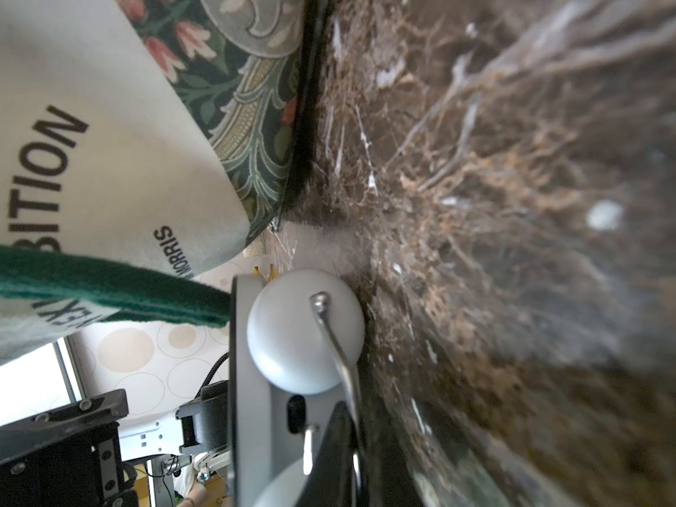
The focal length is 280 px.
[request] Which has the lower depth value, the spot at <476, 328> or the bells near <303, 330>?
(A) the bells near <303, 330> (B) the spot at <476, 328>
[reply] B
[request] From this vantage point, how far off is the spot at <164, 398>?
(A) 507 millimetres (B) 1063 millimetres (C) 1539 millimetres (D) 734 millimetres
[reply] D
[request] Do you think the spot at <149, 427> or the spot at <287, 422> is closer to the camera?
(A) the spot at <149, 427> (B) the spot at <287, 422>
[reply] B
